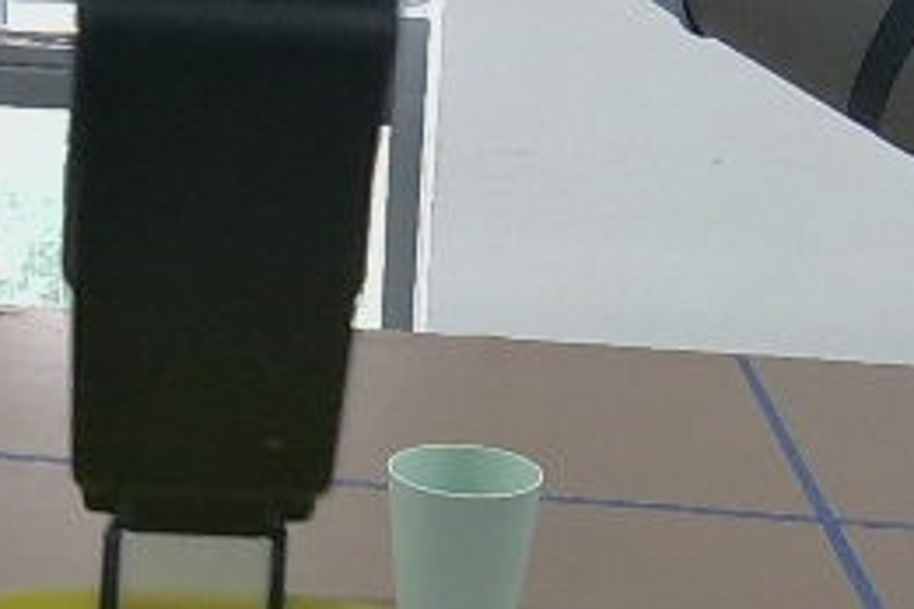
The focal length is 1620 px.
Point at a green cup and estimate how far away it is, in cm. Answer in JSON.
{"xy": [481, 544], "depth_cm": 77.1}
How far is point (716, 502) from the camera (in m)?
1.010
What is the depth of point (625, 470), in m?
1.062
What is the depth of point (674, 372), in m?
1.290
